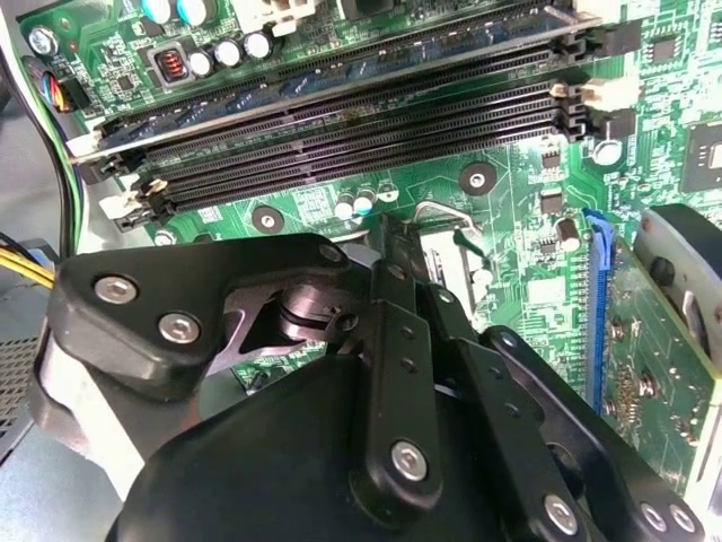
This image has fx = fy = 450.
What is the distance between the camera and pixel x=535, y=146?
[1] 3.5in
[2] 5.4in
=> [2]
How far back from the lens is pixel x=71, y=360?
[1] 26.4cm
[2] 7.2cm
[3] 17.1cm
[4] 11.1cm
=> [2]
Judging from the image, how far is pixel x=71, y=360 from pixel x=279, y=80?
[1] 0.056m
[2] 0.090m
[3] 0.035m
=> [2]
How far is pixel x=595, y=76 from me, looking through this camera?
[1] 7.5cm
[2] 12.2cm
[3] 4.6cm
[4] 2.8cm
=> [2]
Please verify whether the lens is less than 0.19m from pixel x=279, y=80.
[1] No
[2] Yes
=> [2]
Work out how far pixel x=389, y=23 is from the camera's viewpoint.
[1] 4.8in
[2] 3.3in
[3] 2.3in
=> [1]
